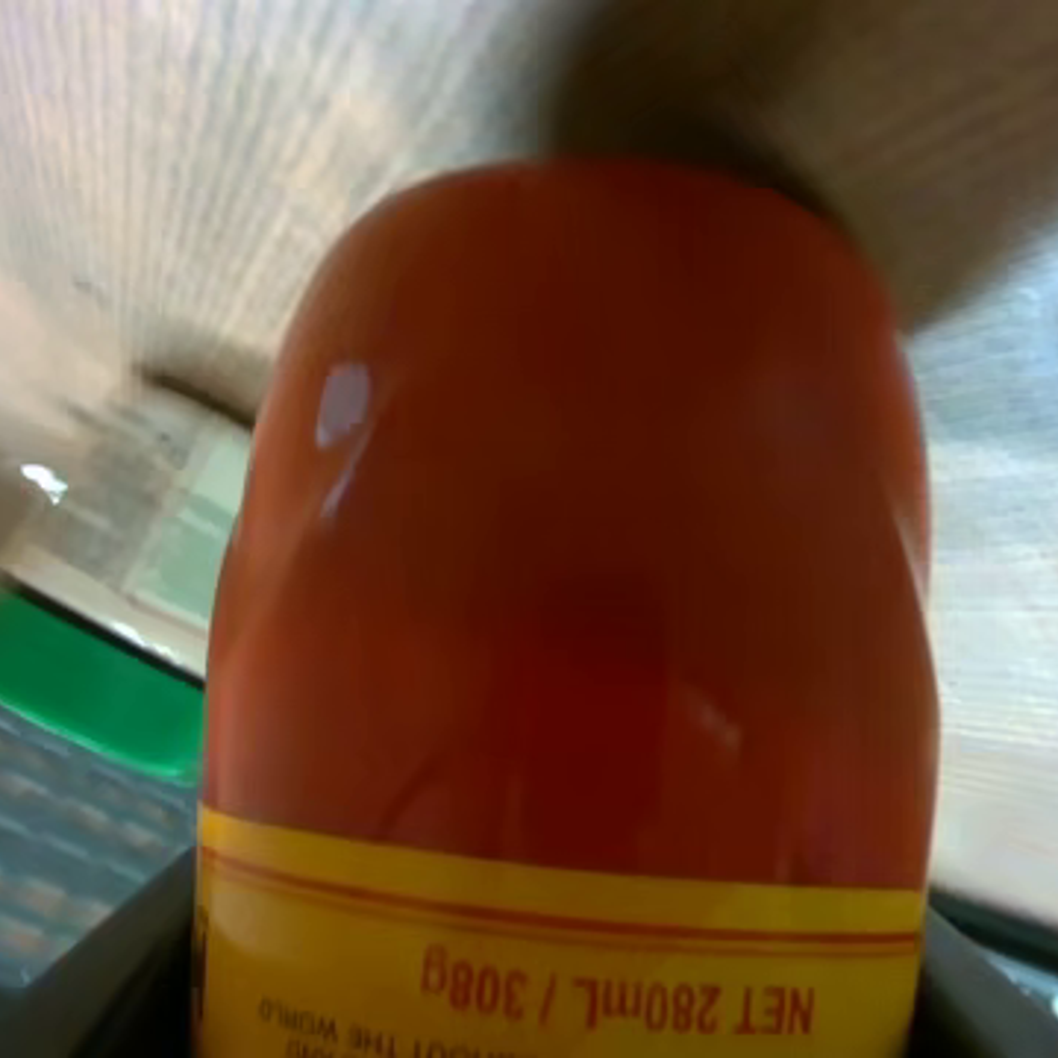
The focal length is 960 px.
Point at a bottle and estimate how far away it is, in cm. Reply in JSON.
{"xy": [574, 689], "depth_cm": 6.1}
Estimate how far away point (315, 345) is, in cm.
7.6
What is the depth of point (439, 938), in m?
0.059
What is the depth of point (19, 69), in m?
0.129
